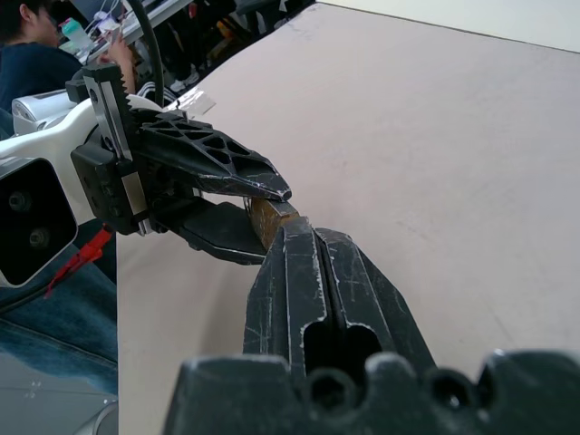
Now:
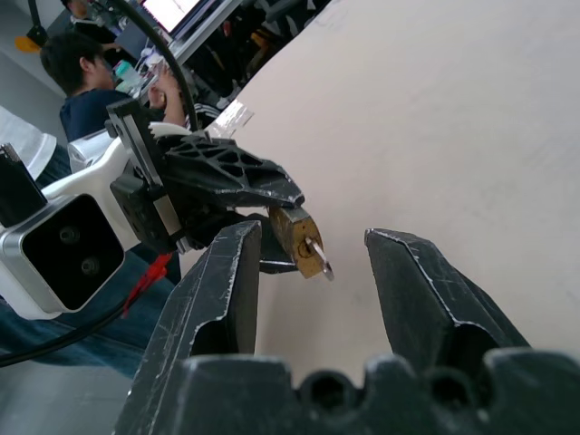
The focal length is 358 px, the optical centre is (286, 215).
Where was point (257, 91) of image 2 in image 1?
[221, 81]
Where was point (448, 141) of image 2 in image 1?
[405, 164]
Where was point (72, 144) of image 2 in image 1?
[20, 101]
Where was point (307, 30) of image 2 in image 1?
[280, 31]
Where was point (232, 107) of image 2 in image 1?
[192, 92]
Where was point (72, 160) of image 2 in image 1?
[18, 119]
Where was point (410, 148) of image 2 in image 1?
[369, 165]
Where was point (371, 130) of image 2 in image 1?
[333, 142]
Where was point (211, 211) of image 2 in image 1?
[176, 194]
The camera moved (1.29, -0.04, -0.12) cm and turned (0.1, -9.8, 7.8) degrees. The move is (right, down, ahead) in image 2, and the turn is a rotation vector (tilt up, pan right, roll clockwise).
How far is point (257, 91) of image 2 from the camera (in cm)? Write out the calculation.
Match in image 1: (221, 81)
Lens distortion: small
With the camera's turn undone = (221, 81) rotated by (-0.1, 9.8, -7.8) degrees = (266, 90)
Shift in x = 266 − 257 = 9 px, too small to triangulate
Depth ≈ 56.3 cm
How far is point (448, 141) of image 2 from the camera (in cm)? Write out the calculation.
Match in image 1: (405, 164)
Lens distortion: small
With the camera's turn undone = (405, 164) rotated by (-0.1, 9.8, -7.8) degrees = (469, 140)
Shift in x = 469 − 448 = 21 px
Pixels from centre = 469 − 286 = 183 px
Depth = (focal length × move right − pixels from centre × move ahead) ÷ shift = (358 × 1.29 − 183 × (-0.12)) ÷ 21 = (461.82 − (-21.96)) ÷ 21 = 483.78 ÷ 21 = 23.0 cm
